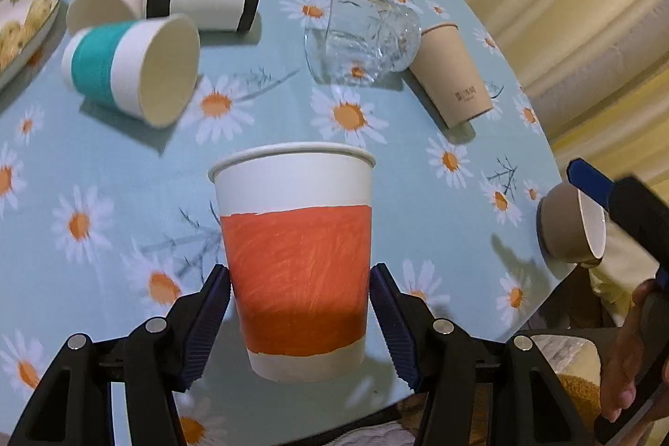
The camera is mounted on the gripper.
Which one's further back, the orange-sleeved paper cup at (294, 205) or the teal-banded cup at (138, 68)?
The teal-banded cup is further away.
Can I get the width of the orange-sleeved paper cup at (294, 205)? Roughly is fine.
Probably around 0.06 meters.
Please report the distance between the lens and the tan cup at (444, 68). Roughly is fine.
It's about 0.21 meters away.
